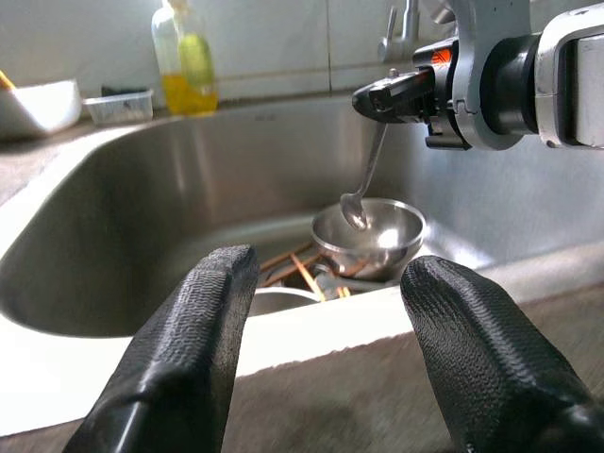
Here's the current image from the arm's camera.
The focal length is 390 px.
Prompt: Estimate the camera's range to the spot at [557, 305].
Response: 0.134 metres

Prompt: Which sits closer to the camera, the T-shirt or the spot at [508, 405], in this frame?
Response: I can't find the T-shirt in this picture.

